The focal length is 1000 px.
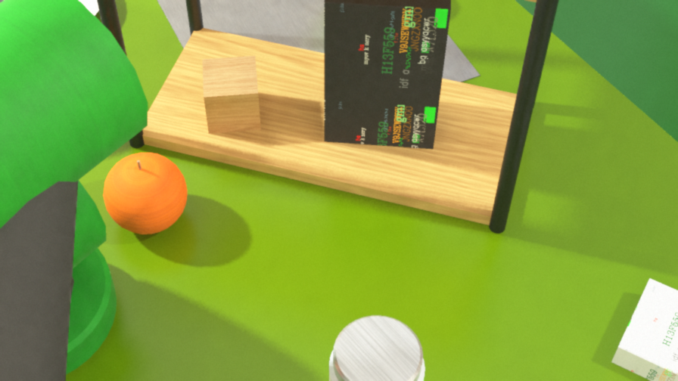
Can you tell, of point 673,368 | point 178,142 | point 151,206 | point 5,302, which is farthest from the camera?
point 178,142

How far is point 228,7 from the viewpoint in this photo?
1072 millimetres

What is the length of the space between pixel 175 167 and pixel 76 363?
0.608 feet

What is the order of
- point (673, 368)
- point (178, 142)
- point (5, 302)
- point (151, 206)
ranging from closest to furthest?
point (5, 302) → point (673, 368) → point (151, 206) → point (178, 142)

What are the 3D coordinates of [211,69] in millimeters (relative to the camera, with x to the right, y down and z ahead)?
(-118, -112, 926)

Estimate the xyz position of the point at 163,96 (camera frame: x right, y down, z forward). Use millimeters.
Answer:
(-170, -91, 971)

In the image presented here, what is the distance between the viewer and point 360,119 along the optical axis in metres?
0.908

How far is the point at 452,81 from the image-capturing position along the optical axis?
988 mm

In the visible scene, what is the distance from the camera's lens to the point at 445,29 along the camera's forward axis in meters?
0.816

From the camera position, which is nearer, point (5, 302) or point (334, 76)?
point (5, 302)

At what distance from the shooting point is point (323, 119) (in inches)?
37.59

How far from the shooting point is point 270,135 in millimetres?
941

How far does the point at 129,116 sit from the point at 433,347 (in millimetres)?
358

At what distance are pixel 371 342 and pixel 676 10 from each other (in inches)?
60.06

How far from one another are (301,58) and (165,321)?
0.317 m

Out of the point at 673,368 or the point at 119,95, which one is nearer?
the point at 119,95

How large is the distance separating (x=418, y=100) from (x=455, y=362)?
231mm

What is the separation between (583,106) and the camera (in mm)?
987

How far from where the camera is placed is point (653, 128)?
970 millimetres

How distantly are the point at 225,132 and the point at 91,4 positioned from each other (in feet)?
0.771

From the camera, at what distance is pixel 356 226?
892 mm

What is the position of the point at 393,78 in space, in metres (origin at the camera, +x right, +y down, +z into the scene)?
(0.047, -0.097, 0.864)
